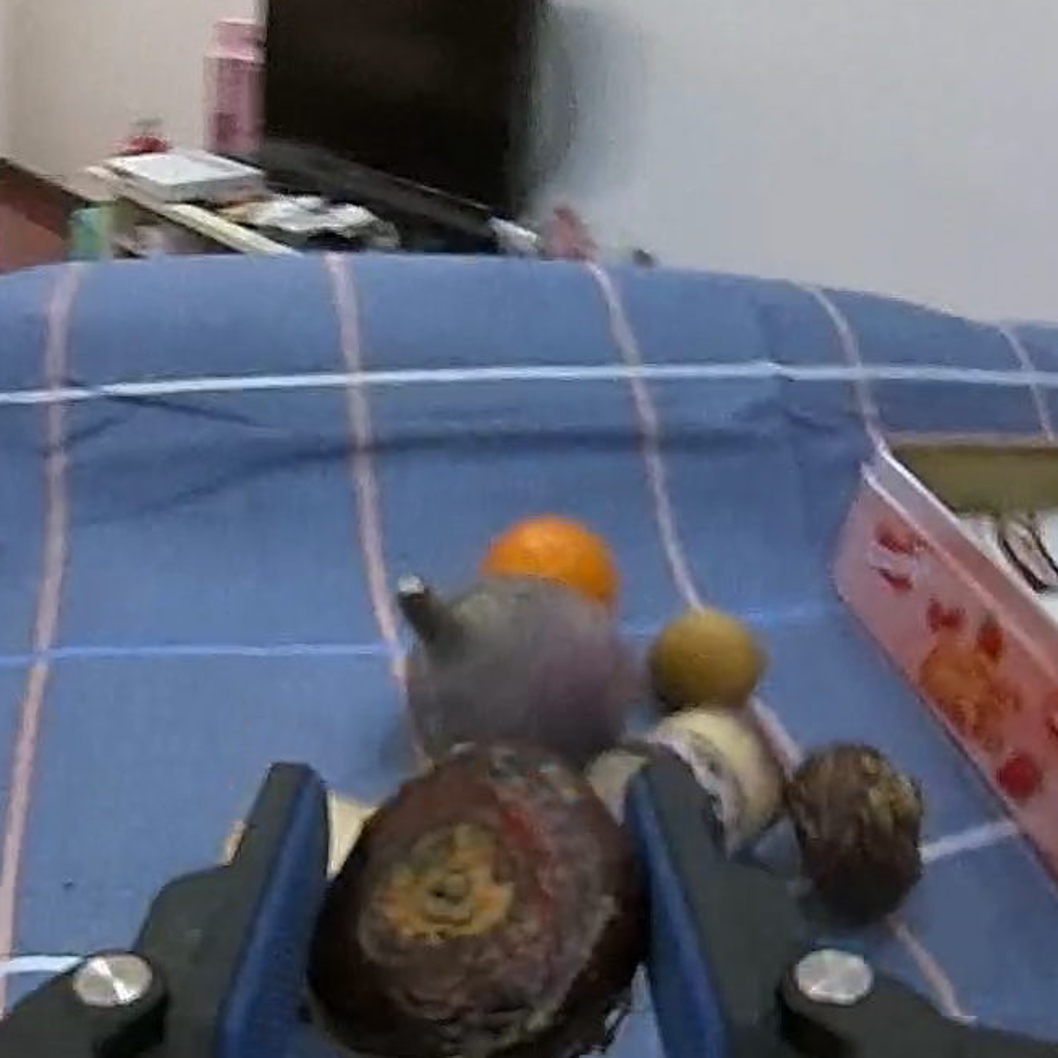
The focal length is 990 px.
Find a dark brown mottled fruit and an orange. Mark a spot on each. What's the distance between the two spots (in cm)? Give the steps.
Dark brown mottled fruit: at (479, 945), depth ≈ 9.4 cm
Orange: at (560, 550), depth ≈ 24.8 cm
Difference across the image ≈ 4.4 cm
Depth difference = 24.8 - 9.4 = 15.4 cm
Total distance = √(difference across the image² + depth difference²) = √(4.4² + 15.4²) = 16.0 cm
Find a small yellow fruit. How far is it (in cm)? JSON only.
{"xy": [704, 660], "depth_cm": 23.6}
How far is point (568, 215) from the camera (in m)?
1.559
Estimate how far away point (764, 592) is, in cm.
29.3
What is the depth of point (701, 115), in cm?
139.6
